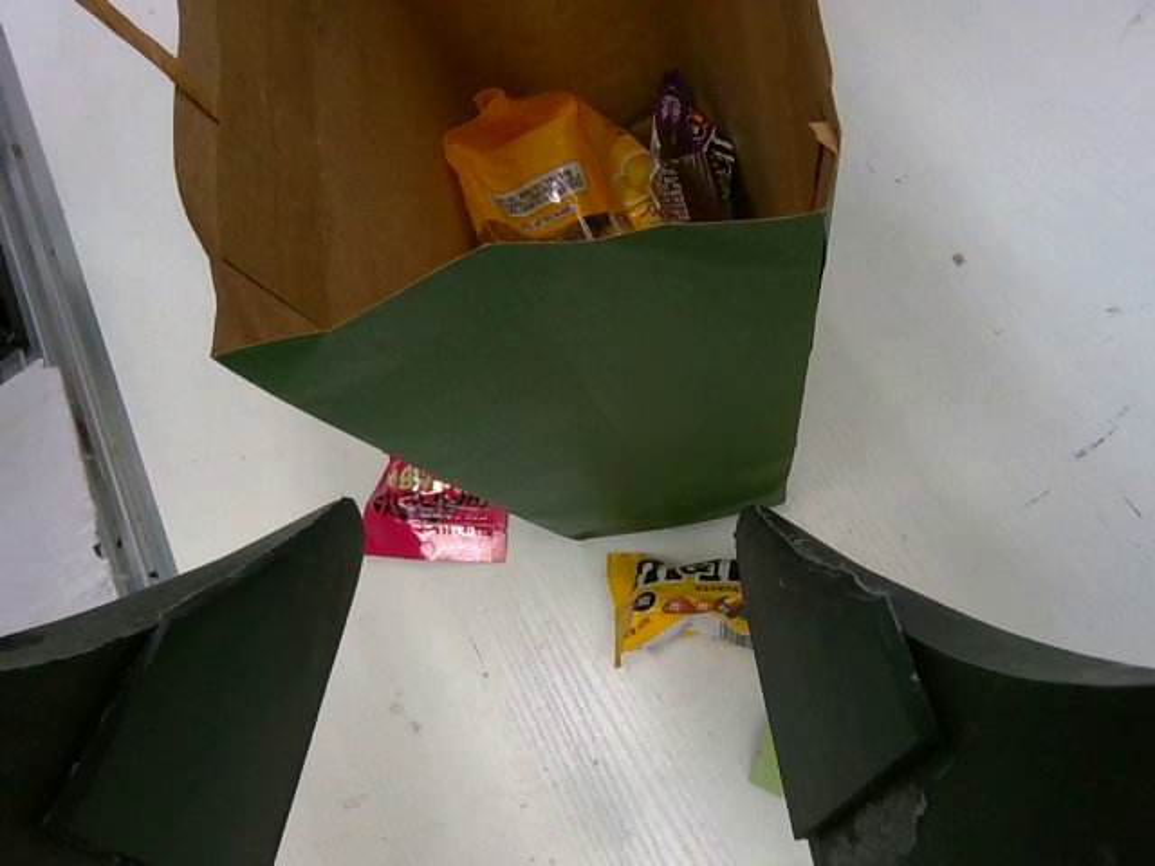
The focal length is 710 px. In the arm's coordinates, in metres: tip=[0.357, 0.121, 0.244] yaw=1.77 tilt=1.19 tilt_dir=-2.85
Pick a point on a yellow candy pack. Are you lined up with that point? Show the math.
Yellow candy pack: pixel (663, 603)
Spot straight below the gripper: (658, 594)
Error right in the image ≈ 0.001 m
Error up in the image ≈ -0.004 m
Image right, in the arm's axes = (cos(yaw), sin(yaw)) = (cos(1.77), sin(1.77)) = (-0.198, 0.980)
Image up, in the arm's axes = (-sin(yaw), cos(yaw)) = (-0.980, -0.198)
Move = error right · image right + error up · image up = 0.001 · (-0.198, 0.980) + (-0.004) · (-0.980, -0.198) = (0.004, 0.002) m
Goal = tip + move = (0.357, 0.121) + (0.004, 0.002) = (0.361, 0.123) m
Length of the move = √(0.004² + 0.002²) = 0.004 m
Lined up (within 0.02 m)? 0.004 < 0.02, so yes
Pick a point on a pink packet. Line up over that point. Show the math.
Pink packet: pixel (419, 518)
Spot straight below the gripper: (658, 594)
Error right in the image ≈ -0.140 m
Error up in the image ≈ 0.047 m
Image right, in the arm's axes = (cos(yaw), sin(yaw)) = (cos(1.77), sin(1.77)) = (-0.198, 0.980)
Image up, in the arm's axes = (-sin(yaw), cos(yaw)) = (-0.980, -0.198)
Move = error right · image right + error up · image up = -0.140 · (-0.198, 0.980) + 0.047 · (-0.980, -0.198) = (-0.018, -0.147) m
Goal = tip + move = (0.357, 0.121) + (-0.018, -0.147) = (0.339, -0.026) m
Length of the move = √((-0.018)² + (-0.147)²) = 0.148 m
Lined up already (within 0.02 m)? 0.148 ≥ 0.02, so no
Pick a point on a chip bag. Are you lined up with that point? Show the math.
Chip bag: pixel (547, 170)
Spot straight below the gripper: (658, 594)
Error right in the image ≈ -0.035 m
Error up in the image ≈ 0.176 m
Image right, in the arm's axes = (cos(yaw), sin(yaw)) = (cos(1.77), sin(1.77)) = (-0.198, 0.980)
Image up, in the arm's axes = (-sin(yaw), cos(yaw)) = (-0.980, -0.198)
Move = error right · image right + error up · image up = -0.035 · (-0.198, 0.980) + 0.176 · (-0.980, -0.198) = (-0.166, -0.069) m
Goal = tip + move = (0.357, 0.121) + (-0.166, -0.069) = (0.191, 0.052) m
Length of the move = √((-0.166)² + (-0.069)²) = 0.180 m
Lined up (within 0.02 m)? 0.180 ≥ 0.02, so no
